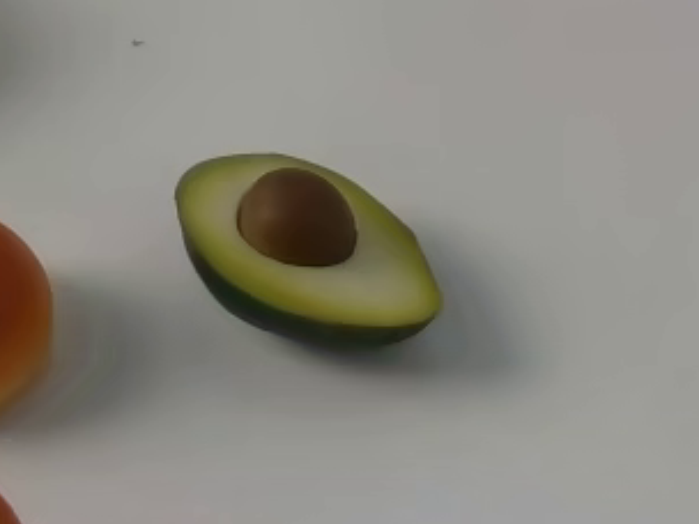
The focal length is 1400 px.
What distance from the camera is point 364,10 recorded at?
1.837ft

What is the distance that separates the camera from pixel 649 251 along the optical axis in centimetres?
48.6

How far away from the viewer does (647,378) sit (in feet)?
1.490

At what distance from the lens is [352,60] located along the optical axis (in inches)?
21.37

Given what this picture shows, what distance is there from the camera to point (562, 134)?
51.9 centimetres

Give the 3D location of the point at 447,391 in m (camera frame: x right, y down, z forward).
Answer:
(0.031, 0.041, 0.450)

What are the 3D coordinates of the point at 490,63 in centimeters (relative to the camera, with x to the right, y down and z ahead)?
(5.5, -7.7, 54.2)

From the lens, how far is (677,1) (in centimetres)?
56.2

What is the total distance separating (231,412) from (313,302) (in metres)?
0.049

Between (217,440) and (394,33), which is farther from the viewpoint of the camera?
(394,33)

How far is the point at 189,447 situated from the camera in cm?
43.7

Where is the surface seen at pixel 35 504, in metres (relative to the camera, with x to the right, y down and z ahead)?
(-0.095, 0.073, 0.425)

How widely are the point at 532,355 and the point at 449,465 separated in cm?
5.0

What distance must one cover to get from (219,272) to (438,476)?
9.1 cm

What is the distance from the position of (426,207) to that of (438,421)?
8.7 centimetres

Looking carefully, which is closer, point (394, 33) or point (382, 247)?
point (382, 247)

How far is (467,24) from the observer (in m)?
0.555

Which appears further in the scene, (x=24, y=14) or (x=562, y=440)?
(x=24, y=14)

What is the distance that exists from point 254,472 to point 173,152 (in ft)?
0.453

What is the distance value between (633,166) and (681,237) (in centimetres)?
3.5

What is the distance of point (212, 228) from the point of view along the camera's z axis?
427mm
